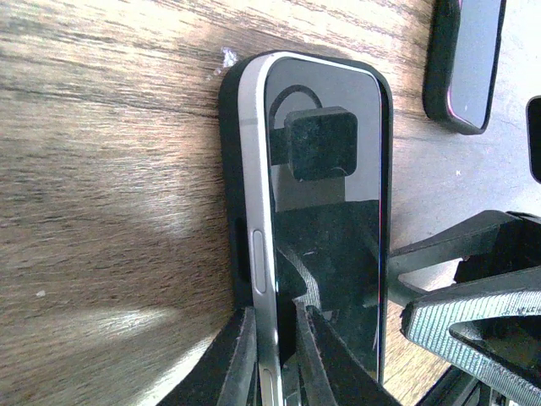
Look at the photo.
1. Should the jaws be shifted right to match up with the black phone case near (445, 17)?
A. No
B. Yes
B
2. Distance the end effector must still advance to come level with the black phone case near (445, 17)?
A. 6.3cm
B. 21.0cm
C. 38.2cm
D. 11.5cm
D
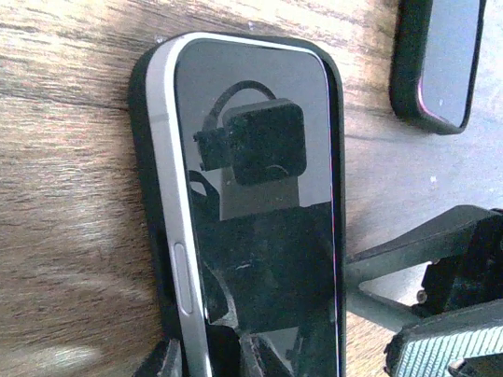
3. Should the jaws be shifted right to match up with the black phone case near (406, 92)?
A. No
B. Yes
B
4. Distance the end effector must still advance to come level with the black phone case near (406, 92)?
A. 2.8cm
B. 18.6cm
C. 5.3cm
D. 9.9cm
D
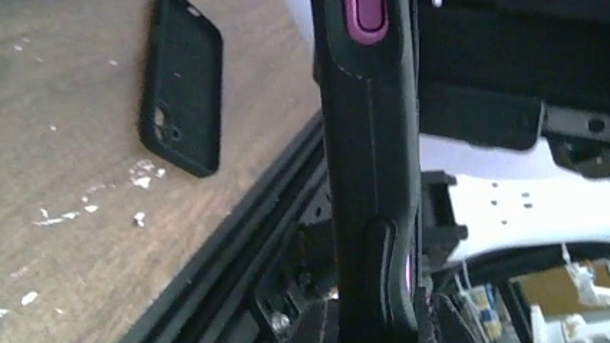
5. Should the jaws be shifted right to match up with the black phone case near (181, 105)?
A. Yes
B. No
B
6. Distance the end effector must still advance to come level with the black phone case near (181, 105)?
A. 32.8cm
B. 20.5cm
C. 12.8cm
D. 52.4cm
A
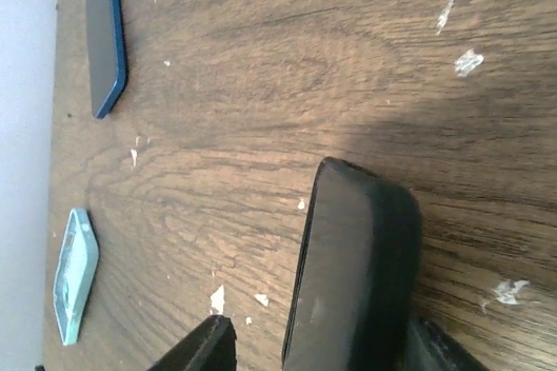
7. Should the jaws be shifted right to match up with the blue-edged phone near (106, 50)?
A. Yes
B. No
B
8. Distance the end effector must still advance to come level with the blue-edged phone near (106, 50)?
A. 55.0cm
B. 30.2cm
B
